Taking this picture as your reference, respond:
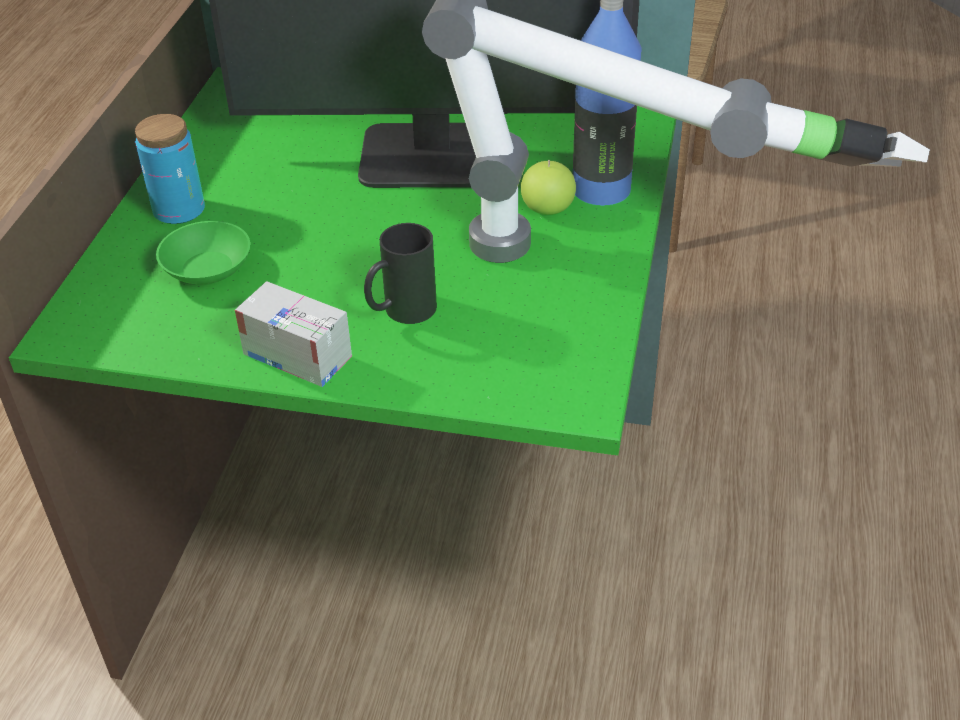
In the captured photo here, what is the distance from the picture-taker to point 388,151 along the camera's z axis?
75.95 inches

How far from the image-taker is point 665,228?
2186mm

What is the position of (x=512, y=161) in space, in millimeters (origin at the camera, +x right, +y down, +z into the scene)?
(43, -262, 1639)

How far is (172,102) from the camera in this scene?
6.616 ft

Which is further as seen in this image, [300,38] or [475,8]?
[300,38]

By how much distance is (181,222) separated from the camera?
5.935ft

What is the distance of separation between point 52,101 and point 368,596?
1995 mm

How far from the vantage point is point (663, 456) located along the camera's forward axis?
245.7 cm

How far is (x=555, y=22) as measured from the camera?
5.808 feet

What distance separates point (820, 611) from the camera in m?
2.179

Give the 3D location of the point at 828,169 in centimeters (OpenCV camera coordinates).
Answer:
(89.3, -48.8, 317.8)

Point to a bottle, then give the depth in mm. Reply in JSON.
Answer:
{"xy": [605, 118], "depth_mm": 1730}

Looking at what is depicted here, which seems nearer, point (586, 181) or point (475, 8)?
point (475, 8)

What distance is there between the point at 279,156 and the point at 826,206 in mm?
1619

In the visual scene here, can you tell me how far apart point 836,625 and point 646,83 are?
1.122m

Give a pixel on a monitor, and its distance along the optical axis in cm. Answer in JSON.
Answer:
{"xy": [382, 75], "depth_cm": 183.3}

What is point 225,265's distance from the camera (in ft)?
5.696

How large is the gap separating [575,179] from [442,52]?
370 millimetres

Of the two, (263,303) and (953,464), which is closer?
(263,303)
